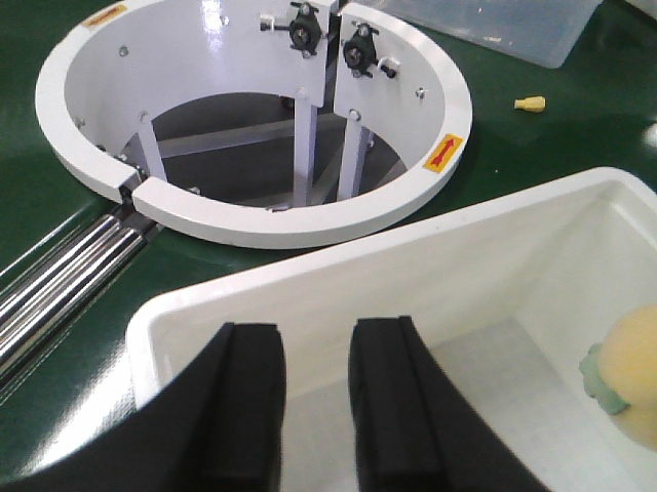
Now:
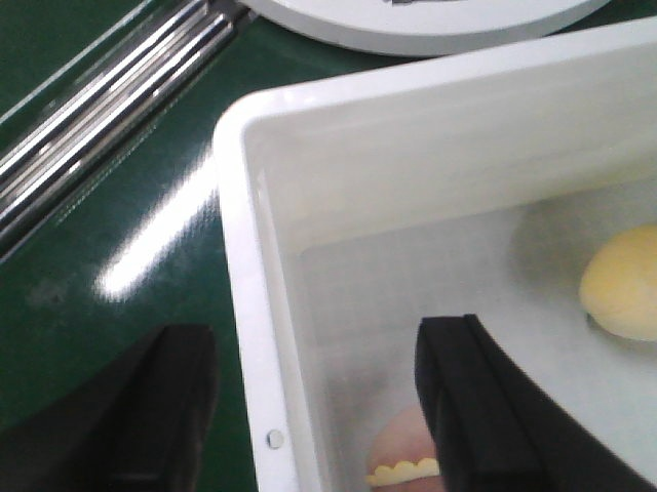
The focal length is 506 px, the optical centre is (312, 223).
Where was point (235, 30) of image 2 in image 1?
[144, 240]
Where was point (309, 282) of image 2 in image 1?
hidden
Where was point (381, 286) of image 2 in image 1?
[286, 451]
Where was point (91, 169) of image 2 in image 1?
[6, 379]
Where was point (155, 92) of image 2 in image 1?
[71, 300]
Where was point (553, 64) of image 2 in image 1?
[363, 257]
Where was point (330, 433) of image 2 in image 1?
out of view
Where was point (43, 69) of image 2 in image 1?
out of view
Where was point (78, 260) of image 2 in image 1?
out of view
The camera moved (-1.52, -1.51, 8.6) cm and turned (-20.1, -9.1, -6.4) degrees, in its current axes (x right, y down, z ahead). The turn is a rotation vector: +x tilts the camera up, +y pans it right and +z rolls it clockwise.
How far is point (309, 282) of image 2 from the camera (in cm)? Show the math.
Same point in image 1: hidden, so can't triangulate
Estimated depth: about 40.9 cm
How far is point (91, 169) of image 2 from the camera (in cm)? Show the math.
Same point in image 1: (6, 379)
Lens distortion: small
Corrected for the turn = (6, 379) rotated by (20.1, 9.1, 6.4) degrees = (111, 165)
Disparity in x = 111 - 91 = 20 px
Pixels from centre = 111 - 312 = -201 px
Depth = (focal length * move right - pixels from centre * move ahead) / disparity = (506 * (-1.52) - (-201) * 8.6) / 20 = (-769.12 - (-1728.6)) / 20 = 959.48 / 20 = 48.0 cm
